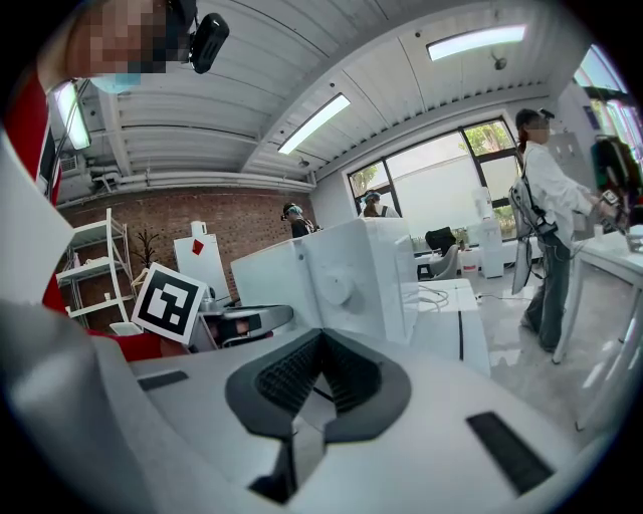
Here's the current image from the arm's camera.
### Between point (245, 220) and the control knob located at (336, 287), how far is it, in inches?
about 108.1in

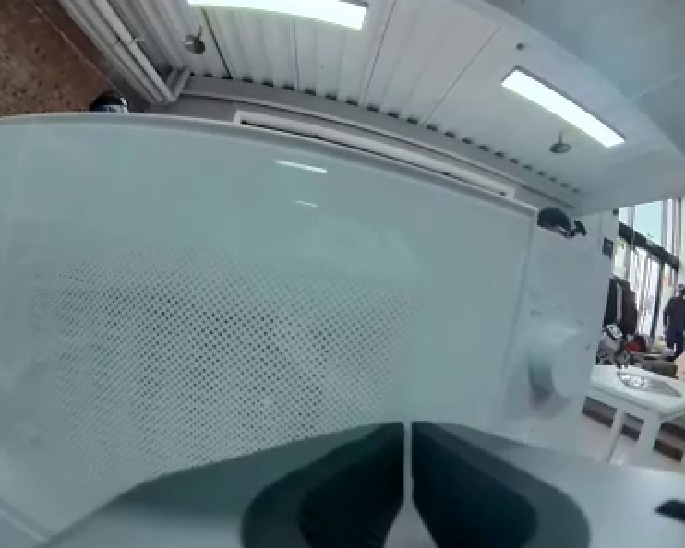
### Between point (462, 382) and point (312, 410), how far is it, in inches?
about 2.6in

